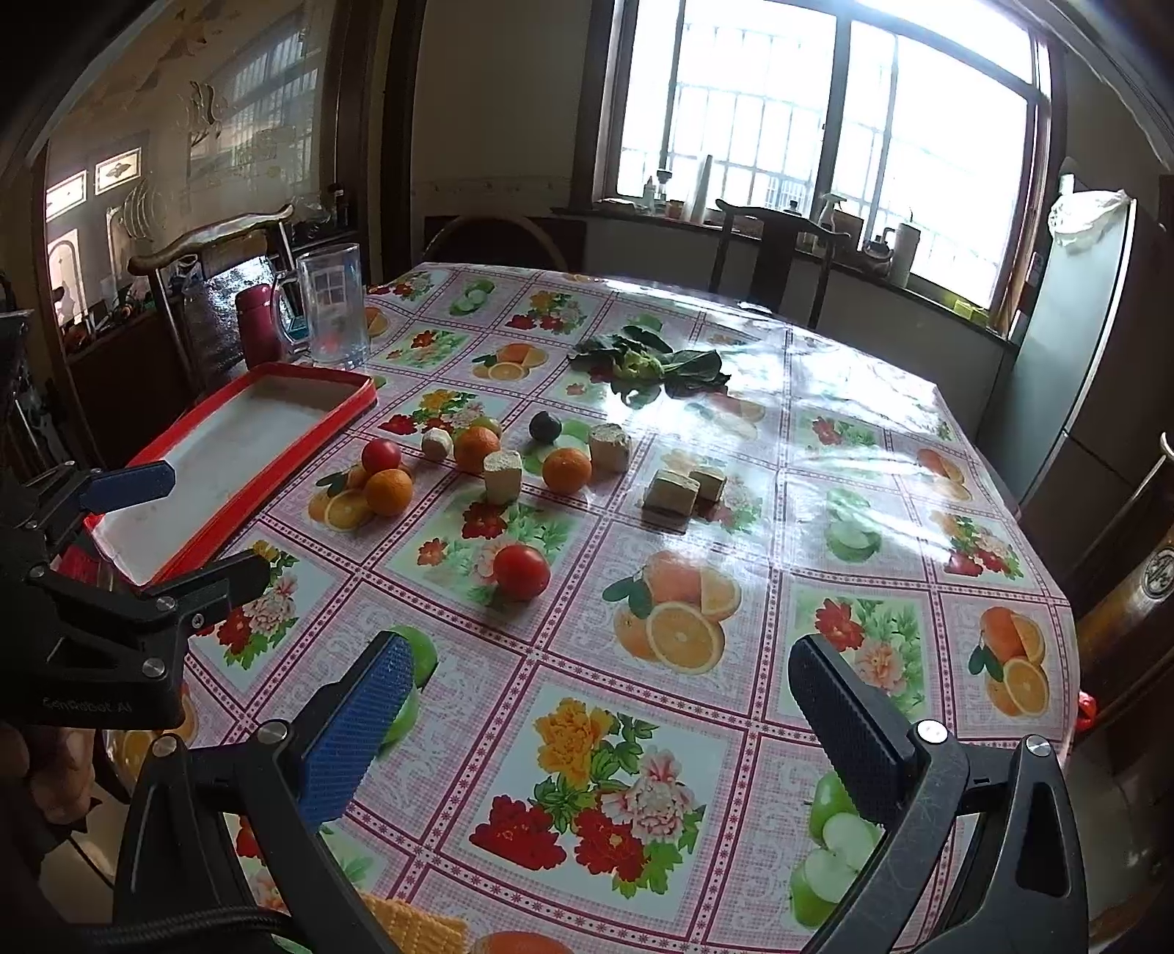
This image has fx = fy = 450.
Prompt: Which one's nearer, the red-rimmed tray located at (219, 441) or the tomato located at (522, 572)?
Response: The tomato is in front.

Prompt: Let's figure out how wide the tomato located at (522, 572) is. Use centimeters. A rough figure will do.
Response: Probably around 3 cm.

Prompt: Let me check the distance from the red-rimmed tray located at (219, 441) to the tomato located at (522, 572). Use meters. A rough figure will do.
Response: The distance is about 0.38 m.

